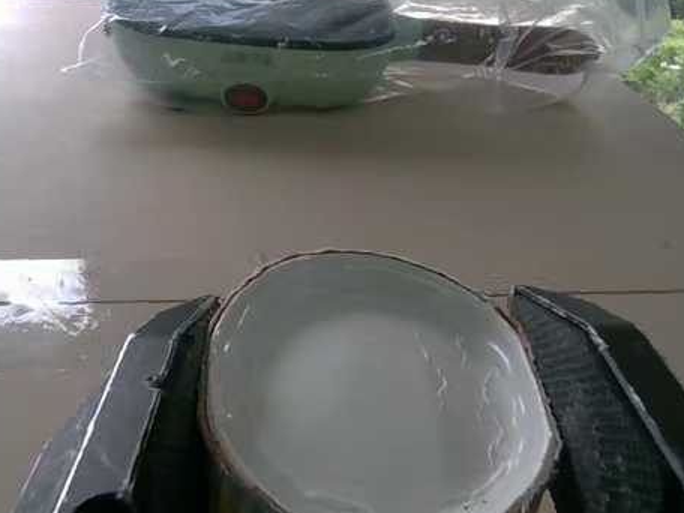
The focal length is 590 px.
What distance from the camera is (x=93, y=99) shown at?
34.9 centimetres

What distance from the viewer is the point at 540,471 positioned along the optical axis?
0.075 m

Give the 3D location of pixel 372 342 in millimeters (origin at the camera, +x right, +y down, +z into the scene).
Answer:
(4, 13, 90)

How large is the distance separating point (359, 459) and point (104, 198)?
223mm

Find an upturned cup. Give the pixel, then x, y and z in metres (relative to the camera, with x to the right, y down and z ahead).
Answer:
[362, 401], at (0.003, 0.020, 0.082)

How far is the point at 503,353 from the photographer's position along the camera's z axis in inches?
3.54

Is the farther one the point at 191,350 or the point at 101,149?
the point at 101,149

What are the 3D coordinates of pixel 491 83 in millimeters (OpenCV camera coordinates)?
(100, -117, 404)

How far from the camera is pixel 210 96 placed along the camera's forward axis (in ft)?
1.117

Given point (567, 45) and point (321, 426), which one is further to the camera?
point (567, 45)

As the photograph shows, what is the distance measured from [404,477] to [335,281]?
3.4 cm

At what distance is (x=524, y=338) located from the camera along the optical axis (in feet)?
0.308

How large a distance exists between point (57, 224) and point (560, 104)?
315 mm

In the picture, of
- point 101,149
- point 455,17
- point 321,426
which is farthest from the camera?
point 455,17

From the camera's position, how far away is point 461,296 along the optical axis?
9.8 cm

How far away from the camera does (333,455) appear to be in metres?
0.075

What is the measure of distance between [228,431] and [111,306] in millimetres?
147

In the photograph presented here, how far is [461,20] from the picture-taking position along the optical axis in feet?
1.241
